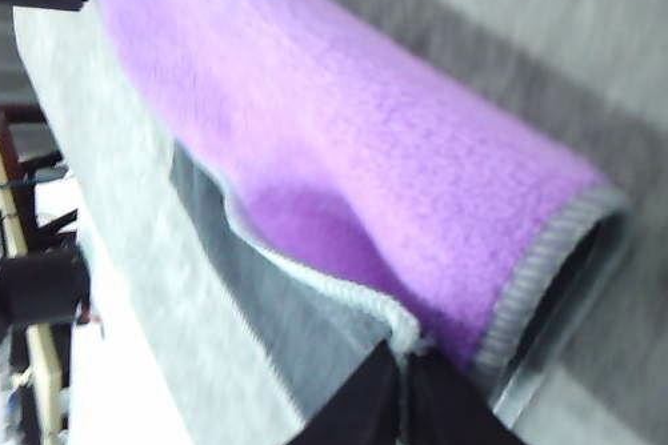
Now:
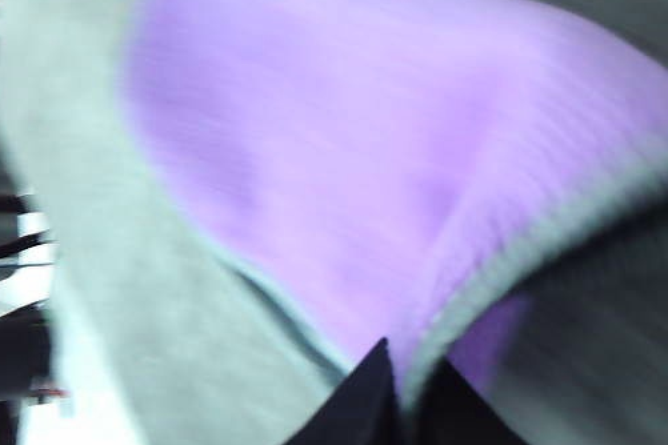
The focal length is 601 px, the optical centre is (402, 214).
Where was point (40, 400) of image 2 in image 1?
[83, 323]
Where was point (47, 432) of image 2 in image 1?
[90, 351]
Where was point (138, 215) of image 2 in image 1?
[145, 185]
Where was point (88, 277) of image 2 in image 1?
[112, 227]
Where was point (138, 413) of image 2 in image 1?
[156, 353]
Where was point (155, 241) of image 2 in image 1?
[159, 213]
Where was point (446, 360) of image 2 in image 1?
on the gripper
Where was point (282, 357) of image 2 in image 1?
[255, 338]
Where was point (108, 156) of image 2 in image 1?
[119, 123]
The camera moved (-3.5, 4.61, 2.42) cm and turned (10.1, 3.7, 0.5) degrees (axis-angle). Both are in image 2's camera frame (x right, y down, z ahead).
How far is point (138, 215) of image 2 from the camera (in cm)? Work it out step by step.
Same point in image 1: (145, 185)
Lens distortion: small
Without the rotation = (145, 185) rotated by (-10.1, -3.7, -0.5) degrees = (96, 295)
Disparity in y = 295 - 215 = 80 px
Pixels from centre = 295 - 214 = 81 px
Depth = (focal length · move down - pixels from centre · move ahead) / disparity = (601 · 4.61 - 81 · 2.42) / 80 = (2770.61 - 196.02) / 80 = 2574.59 / 80 = 32.2 cm
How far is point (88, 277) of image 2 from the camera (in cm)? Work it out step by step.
Same point in image 1: (112, 227)
Lens distortion: small
Without the rotation = (112, 227) rotated by (-10.1, -3.7, -0.5) degrees = (56, 340)
Disparity in y = 340 - 277 = 63 px
Pixels from centre = 340 - 214 = 126 px
Depth = (focal length · move down - pixels from centre · move ahead) / disparity = (601 · 4.61 - 126 · 2.42) / 63 = (2770.61 - 304.92) / 63 = 2465.69 / 63 = 39.1 cm
